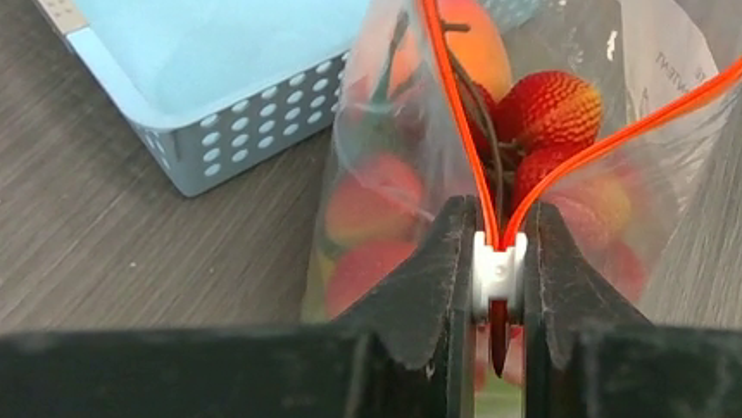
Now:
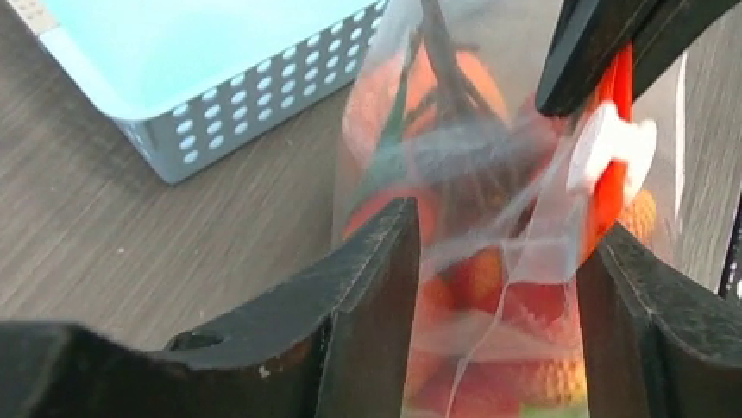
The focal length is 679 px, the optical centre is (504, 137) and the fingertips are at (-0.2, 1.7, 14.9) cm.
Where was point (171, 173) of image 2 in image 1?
[190, 186]
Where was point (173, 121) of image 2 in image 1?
[200, 132]
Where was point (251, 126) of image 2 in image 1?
[275, 141]
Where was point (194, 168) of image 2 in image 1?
[214, 181]
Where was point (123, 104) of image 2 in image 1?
[150, 112]
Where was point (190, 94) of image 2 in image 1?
[221, 104]
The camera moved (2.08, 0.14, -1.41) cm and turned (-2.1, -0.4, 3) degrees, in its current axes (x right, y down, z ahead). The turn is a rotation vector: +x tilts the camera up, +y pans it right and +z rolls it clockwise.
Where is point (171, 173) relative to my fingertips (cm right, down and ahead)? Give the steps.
In image 1: (190, 186)
Lens distortion: small
Without the rotation = (190, 186) rotated by (2.1, 0.4, -3) degrees = (199, 177)
Disparity in x = 199 - 171 = 28 px
Pixels from centre = 199 - 504 = -305 px
Depth = (focal length * move right - pixels from centre * move ahead) / disparity = (679 * 2.08 - (-305) * (-1.41)) / 28 = (1412.32 - 430.05) / 28 = 982.27 / 28 = 35.1 cm
Right of the camera = (x - centre x) * depth / focal length = (171 - 504) * 35.1 / 679 = -17.2 cm
Down from the camera = (y - centre y) * depth / focal length = (173 - 137) * 35.1 / 679 = 1.9 cm
Offset = (right, down, depth) - fingertips = (-17.2, 1.9, 35.1) - (-0.2, 1.7, 14.9) = (-17.0, 0.2, 20.2) cm
Would closing now pinch that exact spot? no
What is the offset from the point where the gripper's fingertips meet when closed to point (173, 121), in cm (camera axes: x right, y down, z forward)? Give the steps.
In image 1: (200, 132)
Lens distortion: small
Without the rotation = (200, 132) rotated by (2.1, 0.4, -3) degrees = (205, 123)
Disparity in x = 205 - 173 = 32 px
Pixels from centre = 205 - 504 = -299 px
Depth = (focal length * move right - pixels from centre * move ahead) / disparity = (679 * 2.08 - (-299) * (-1.41)) / 32 = (1412.32 - 421.59) / 32 = 990.73 / 32 = 31.0 cm
Right of the camera = (x - centre x) * depth / focal length = (173 - 504) * 31.0 / 679 = -15.1 cm
Down from the camera = (y - centre y) * depth / focal length = (121 - 137) * 31.0 / 679 = -0.7 cm
Offset = (right, down, depth) - fingertips = (-15.1, -0.7, 31.0) - (-0.2, 1.7, 14.9) = (-14.9, -2.4, 16.1) cm
Would closing now pinch that exact spot? no
